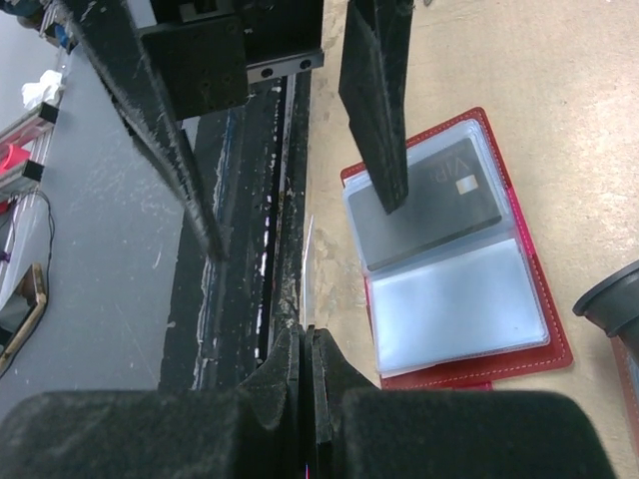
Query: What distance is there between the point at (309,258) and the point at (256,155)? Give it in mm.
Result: 123 mm
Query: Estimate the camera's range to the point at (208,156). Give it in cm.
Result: 43.2 cm
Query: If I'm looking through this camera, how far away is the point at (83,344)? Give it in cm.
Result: 47.0 cm
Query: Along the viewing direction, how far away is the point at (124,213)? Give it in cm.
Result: 49.9 cm
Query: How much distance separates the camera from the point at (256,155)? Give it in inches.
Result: 15.5 in
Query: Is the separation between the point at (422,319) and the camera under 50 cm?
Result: yes
